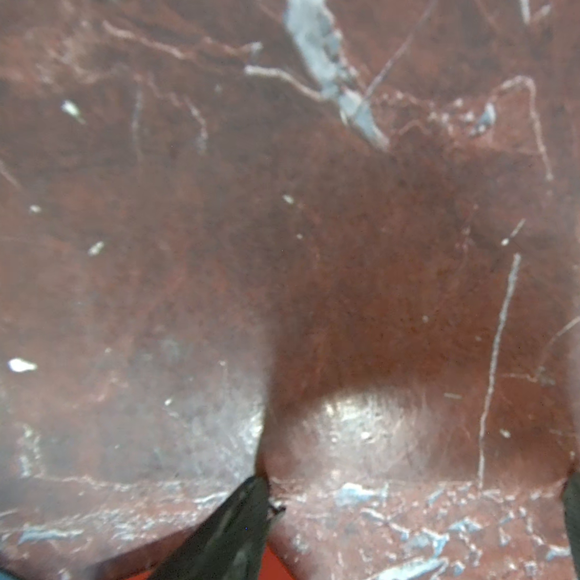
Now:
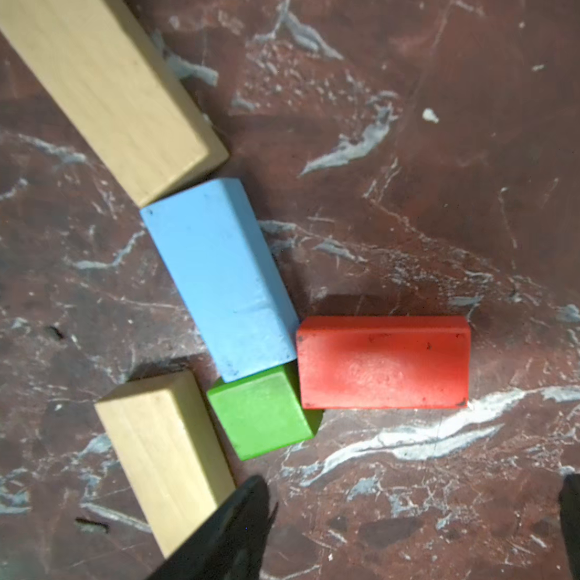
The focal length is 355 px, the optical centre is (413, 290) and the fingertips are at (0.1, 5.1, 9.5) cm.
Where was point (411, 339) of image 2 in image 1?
out of view
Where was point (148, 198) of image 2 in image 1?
out of view
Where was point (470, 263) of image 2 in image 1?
[192, 491]
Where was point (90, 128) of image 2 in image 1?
out of view
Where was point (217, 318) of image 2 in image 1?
out of view
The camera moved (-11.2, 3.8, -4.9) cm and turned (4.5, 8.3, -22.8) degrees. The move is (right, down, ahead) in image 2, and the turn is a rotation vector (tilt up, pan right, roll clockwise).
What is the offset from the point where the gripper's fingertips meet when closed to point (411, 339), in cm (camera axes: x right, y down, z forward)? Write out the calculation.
Match in image 1: out of view, so can't triangulate
Depth ≈ 12.3 cm
Right of the camera = (x - centre x) · depth / focal length = (411 - 413) · 12.3 / 355 = -0.1 cm
Down from the camera = (y - centre y) · depth / focal length = (339 - 290) · 12.3 / 355 = 1.7 cm
Offset = (right, down, depth) - fingertips = (-0.1, 1.7, 12.3) - (0.1, 5.1, 9.5) = (-0.2, -3.4, 2.8) cm
Between the fingers? no
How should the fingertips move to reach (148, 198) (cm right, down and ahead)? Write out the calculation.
Match in image 1: out of view, so can't triangulate
Depth ≈ 11.1 cm
Right of the camera ≈ -8.3 cm
Down from the camera ≈ -2.7 cm
Offset = (right, down, depth) - fingertips = (-8.3, -2.7, 11.1) - (0.1, 5.1, 9.5) = (-8.4, -7.8, 1.6) cm
Between the fingers? no
